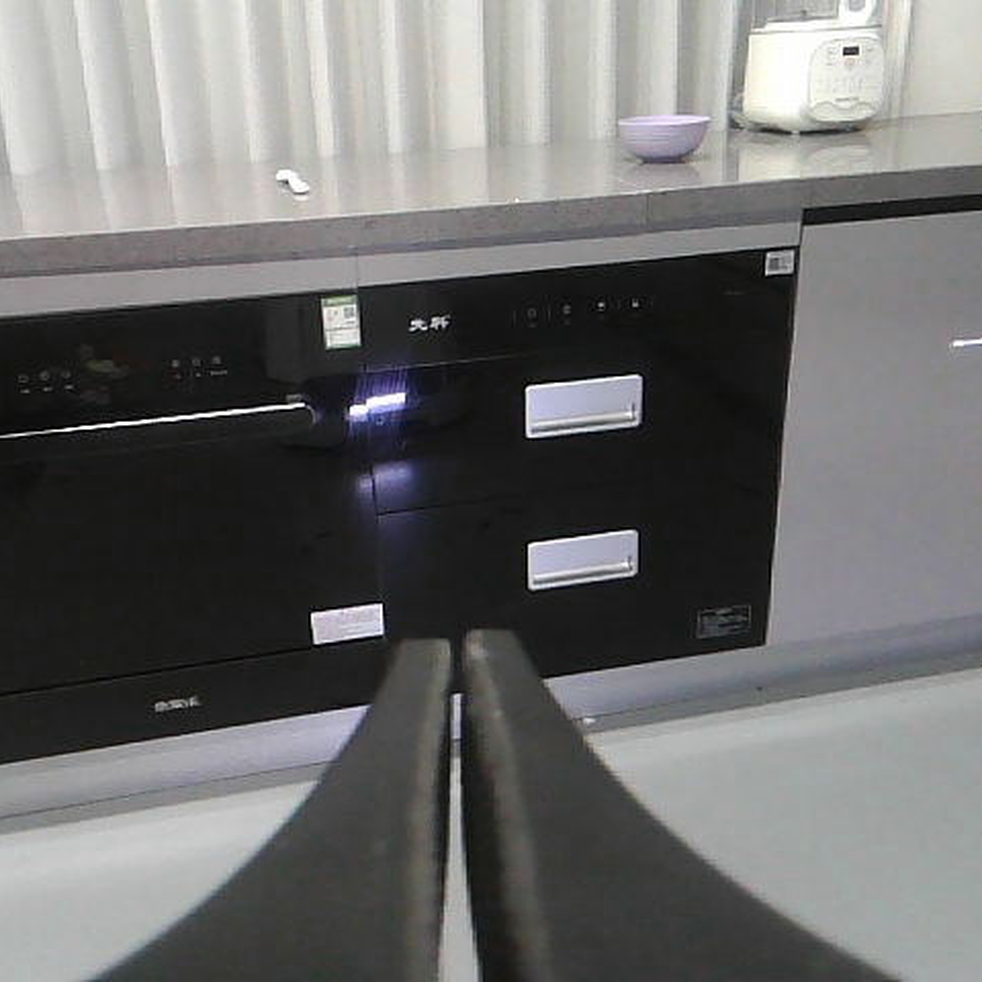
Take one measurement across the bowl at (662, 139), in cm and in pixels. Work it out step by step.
Real size ≈ 11.5 cm
Endpoints: (620, 139), (702, 139)
Apparent size = 702 - 620 = 82 px
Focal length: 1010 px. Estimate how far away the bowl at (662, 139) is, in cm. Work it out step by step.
Depth = focal length · real size / apparent size = 1010 · 11.5 / 82 = 141.6 cm
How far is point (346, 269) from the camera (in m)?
1.222
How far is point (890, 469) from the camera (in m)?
1.489
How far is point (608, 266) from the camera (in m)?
1.288
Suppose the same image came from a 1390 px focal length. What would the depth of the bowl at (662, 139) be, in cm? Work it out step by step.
Depth = focal length · real size / apparent size = 1390 · 11.5 / 82 = 194.9 cm
